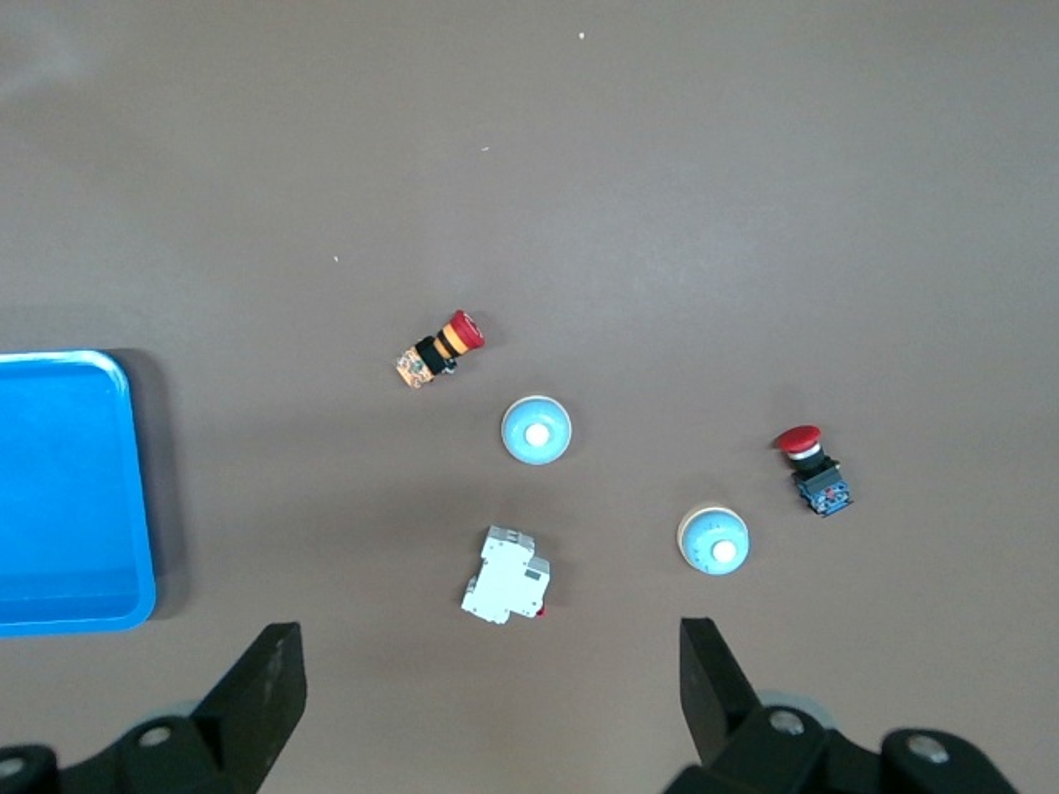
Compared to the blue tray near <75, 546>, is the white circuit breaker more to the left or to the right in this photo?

right

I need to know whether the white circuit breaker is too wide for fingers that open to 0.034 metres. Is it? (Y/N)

Y

